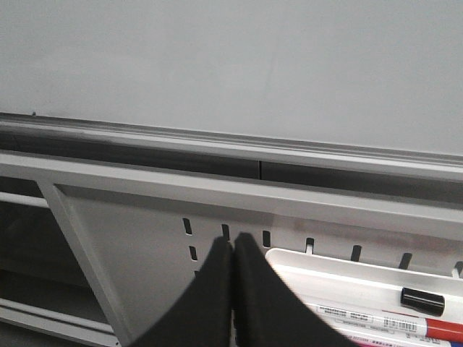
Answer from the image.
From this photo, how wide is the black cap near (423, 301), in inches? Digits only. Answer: 0.7
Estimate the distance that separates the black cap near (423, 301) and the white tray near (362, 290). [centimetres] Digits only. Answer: 4.9
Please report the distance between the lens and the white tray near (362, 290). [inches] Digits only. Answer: 12.6
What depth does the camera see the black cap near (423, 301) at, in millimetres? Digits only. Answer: 301
